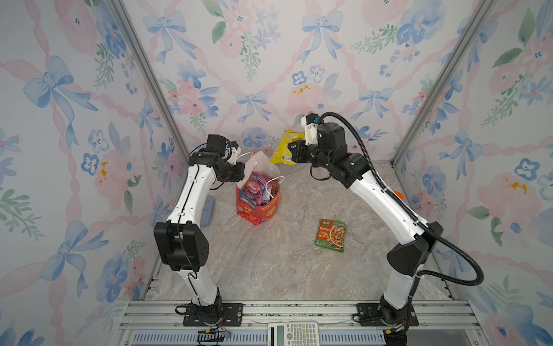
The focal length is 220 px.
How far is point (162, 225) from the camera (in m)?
0.47
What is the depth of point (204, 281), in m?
0.56
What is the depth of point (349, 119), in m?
1.06
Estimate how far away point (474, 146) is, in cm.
76.4
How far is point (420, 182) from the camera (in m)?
1.05
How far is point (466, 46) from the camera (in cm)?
78.1
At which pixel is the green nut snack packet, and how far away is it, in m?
(331, 234), 0.942 m
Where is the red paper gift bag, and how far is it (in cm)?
(258, 195), 84.4 cm
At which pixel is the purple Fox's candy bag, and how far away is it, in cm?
(259, 188), 85.2 cm
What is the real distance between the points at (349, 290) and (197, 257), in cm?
60.0
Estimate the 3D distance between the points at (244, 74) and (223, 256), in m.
0.76
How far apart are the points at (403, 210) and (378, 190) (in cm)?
6.9
